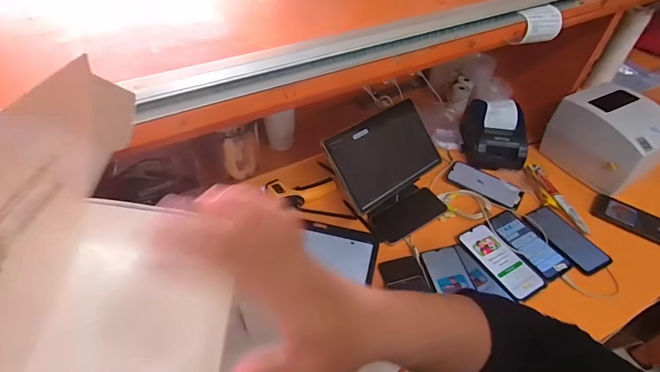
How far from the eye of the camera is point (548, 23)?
0.60 metres

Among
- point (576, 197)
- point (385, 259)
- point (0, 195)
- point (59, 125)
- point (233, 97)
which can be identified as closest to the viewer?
point (0, 195)

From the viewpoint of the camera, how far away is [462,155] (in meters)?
0.96

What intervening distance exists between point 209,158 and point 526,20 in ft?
2.22

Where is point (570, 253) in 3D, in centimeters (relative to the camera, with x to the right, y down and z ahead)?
(50.2, 14.1, 77.7)

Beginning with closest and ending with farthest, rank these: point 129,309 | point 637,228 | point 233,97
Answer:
1. point 129,309
2. point 233,97
3. point 637,228

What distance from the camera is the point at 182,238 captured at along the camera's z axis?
0.22 m

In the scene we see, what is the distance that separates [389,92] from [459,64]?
0.816 ft

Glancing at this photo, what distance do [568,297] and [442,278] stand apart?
0.25 m

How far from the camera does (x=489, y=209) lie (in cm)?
80.0

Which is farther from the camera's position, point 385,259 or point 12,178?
point 385,259

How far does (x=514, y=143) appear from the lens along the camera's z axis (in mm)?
885

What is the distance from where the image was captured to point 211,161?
0.86 metres

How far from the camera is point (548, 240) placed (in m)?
0.77

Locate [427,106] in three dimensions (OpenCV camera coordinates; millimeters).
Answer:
(259, -212, 994)

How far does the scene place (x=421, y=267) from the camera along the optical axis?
2.367 feet

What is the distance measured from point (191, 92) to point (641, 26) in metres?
1.21

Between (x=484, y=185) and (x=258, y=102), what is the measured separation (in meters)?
0.63

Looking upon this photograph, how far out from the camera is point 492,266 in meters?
0.72

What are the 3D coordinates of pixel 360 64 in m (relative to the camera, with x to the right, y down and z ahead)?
(0.039, -0.160, 0.490)

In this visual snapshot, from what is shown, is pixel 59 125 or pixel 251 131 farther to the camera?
pixel 251 131

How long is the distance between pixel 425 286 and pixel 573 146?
1.753 ft

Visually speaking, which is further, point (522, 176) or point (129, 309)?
point (522, 176)
